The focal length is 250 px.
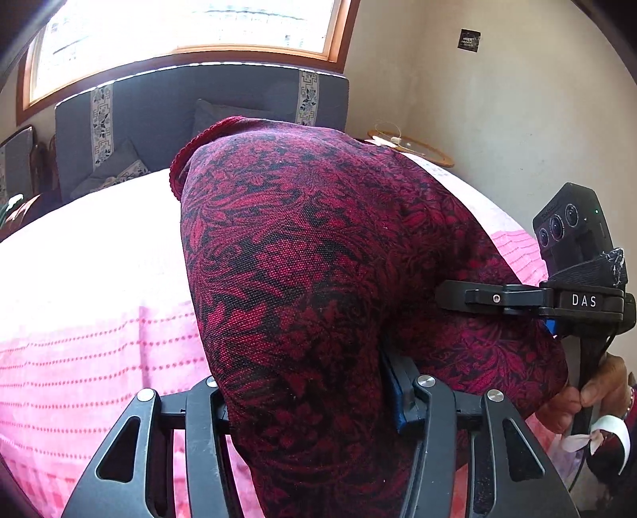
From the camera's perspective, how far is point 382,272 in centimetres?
9.2

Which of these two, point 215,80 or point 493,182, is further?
point 493,182

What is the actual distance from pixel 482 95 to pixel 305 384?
1.814 m

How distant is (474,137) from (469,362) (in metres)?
1.680

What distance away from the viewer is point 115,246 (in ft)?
0.685

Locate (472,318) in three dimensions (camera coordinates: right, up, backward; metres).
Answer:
(0.096, -0.030, -0.131)

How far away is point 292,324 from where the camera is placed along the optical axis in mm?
68

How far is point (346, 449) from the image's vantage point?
0.067 metres

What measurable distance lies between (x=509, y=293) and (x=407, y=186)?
89 millimetres

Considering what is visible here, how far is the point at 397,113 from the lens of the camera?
151.1 centimetres

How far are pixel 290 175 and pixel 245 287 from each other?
45 mm

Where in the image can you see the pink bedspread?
(99,358)

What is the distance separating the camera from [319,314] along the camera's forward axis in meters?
0.071

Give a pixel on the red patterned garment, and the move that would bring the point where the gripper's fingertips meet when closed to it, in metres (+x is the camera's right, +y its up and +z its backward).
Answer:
(318, 259), offset (0.000, 0.038, 0.055)

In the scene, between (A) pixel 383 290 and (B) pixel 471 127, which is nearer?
(A) pixel 383 290

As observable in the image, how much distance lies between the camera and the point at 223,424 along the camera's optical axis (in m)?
0.067

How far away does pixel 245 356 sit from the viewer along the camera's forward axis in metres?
0.065

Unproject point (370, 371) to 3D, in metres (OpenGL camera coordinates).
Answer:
(0.018, -0.036, -0.080)
